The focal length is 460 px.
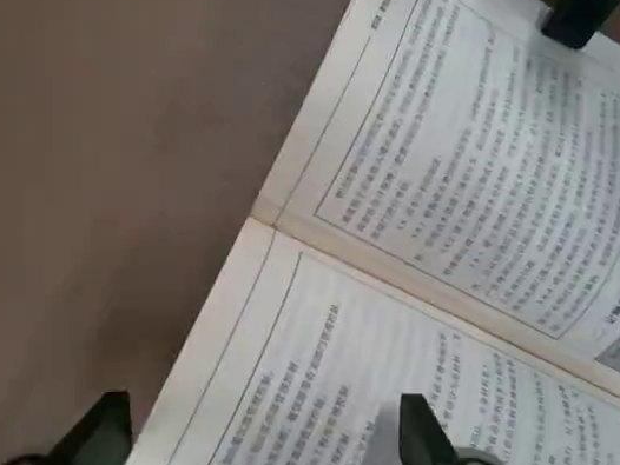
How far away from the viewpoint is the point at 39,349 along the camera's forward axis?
16.8 centimetres

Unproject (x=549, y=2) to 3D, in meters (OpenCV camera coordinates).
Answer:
(0.120, -0.115, 0.238)

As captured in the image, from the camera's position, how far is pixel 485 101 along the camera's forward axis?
0.632 ft

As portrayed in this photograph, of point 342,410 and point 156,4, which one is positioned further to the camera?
point 156,4

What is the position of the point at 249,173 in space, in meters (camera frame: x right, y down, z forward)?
(-0.026, -0.025, 0.195)

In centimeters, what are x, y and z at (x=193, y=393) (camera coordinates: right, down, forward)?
(-3.7, 5.1, 14.2)

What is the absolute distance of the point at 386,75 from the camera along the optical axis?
7.18 inches

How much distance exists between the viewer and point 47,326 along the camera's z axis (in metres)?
0.170

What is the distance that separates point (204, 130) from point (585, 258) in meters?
0.166

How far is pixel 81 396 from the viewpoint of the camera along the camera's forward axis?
0.554 ft

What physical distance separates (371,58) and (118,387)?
16.3cm

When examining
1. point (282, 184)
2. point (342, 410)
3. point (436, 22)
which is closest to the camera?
point (342, 410)

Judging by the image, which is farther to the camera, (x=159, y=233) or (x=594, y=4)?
(x=594, y=4)

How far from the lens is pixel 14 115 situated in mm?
178

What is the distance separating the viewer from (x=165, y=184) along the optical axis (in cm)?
18.7

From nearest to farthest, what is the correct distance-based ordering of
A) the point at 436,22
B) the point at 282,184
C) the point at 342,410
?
1. the point at 342,410
2. the point at 282,184
3. the point at 436,22

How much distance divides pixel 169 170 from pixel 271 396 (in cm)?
10.1

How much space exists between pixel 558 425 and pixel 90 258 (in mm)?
194

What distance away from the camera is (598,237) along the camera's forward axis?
0.628 ft

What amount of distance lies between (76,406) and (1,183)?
92 mm

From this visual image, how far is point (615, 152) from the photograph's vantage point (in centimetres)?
20.5

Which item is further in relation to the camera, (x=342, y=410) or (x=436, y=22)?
(x=436, y=22)

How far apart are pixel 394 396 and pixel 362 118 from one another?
103mm
